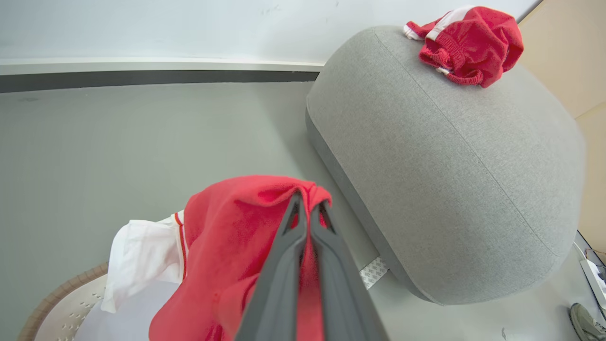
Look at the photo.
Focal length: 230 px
- Camera distance of the patterned tape strip at column 374, row 272?
[a] 307 mm [b] 546 mm
- b
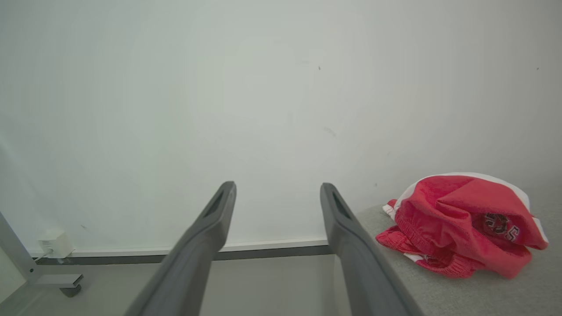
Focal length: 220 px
- Camera distance of the spot at pixel column 41, row 152?
[a] 2137 mm [b] 3862 mm [c] 1183 mm [d] 654 mm
- d
